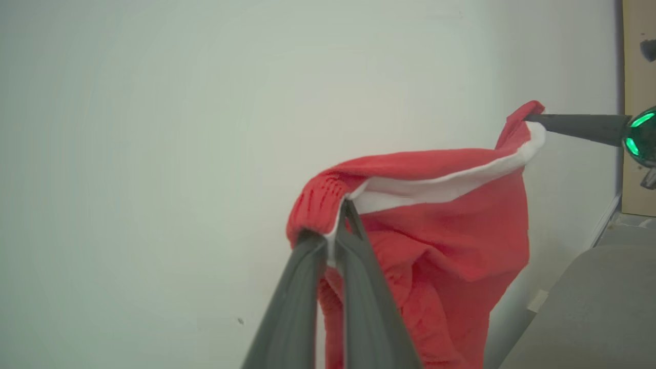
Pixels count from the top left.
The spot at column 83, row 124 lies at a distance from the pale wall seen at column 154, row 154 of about 5.4 cm.
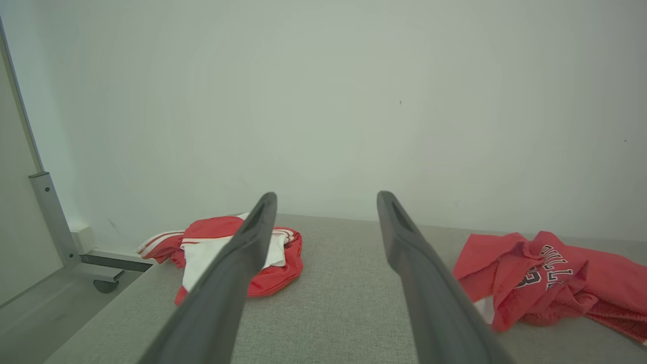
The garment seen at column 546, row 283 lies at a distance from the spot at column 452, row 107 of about 44.8 cm.
